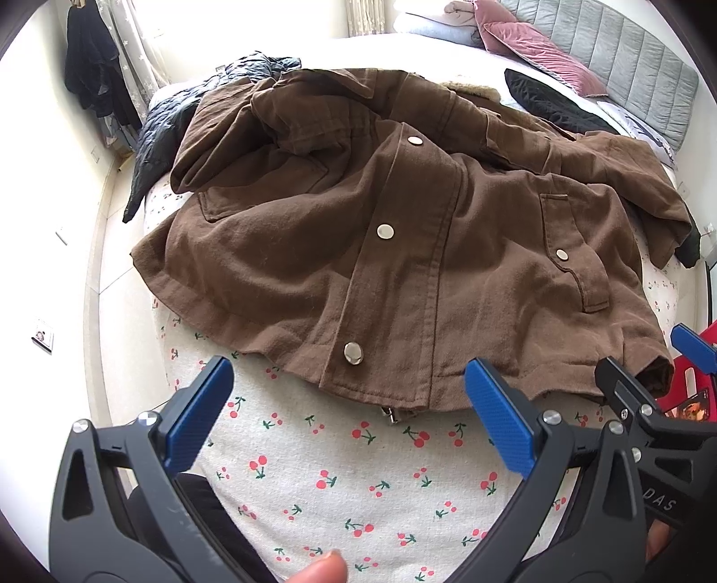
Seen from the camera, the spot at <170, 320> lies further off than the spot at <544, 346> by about 5.4 cm.
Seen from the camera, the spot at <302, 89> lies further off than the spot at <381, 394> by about 10.5 cm.
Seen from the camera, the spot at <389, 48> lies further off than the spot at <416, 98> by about 63.5 cm.
